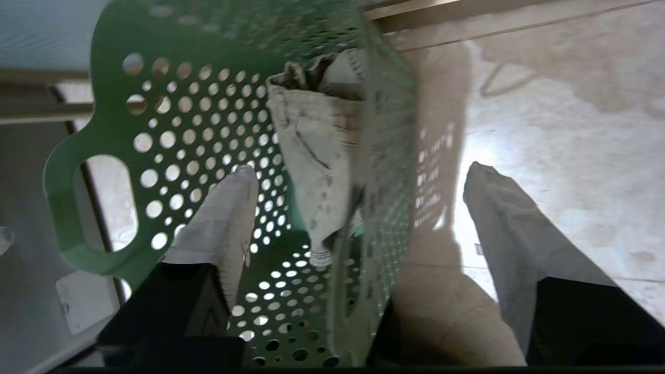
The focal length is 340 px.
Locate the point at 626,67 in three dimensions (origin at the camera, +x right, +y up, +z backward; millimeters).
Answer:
(342, 145, -391)

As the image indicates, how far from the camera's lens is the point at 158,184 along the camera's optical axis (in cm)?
38.5

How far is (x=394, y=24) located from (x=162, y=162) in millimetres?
357

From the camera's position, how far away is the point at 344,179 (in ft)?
1.512

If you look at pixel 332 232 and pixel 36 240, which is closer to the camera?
pixel 332 232

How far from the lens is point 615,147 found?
0.416 m

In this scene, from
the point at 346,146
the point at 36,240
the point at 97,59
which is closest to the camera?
the point at 97,59

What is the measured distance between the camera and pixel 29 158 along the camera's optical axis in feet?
2.422

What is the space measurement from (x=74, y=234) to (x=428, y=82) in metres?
0.469

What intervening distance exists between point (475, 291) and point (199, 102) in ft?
1.617

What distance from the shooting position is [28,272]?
73.0 cm

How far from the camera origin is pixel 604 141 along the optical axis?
1.374 ft

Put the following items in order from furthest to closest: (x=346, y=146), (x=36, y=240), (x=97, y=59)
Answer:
1. (x=36, y=240)
2. (x=346, y=146)
3. (x=97, y=59)

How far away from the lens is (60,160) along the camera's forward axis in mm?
303

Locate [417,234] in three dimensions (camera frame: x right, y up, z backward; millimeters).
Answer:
(135, -72, -556)

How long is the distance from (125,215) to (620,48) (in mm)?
1004

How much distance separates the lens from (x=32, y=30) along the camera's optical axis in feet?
1.228

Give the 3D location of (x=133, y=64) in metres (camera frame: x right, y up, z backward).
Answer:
(-0.206, 0.129, -0.339)

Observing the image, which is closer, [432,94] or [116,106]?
[116,106]

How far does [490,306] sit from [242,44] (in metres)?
0.529

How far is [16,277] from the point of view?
71.3 cm

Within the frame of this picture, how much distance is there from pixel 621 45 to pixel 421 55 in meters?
0.231
